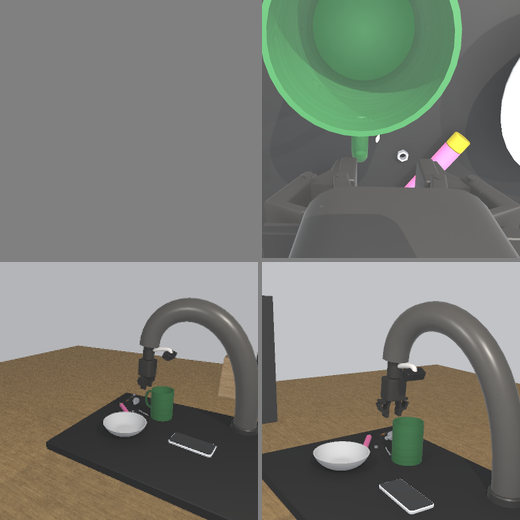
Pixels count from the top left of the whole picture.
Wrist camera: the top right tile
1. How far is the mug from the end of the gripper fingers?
119 millimetres
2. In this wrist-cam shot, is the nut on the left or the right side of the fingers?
right
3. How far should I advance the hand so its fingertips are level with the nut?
114 millimetres
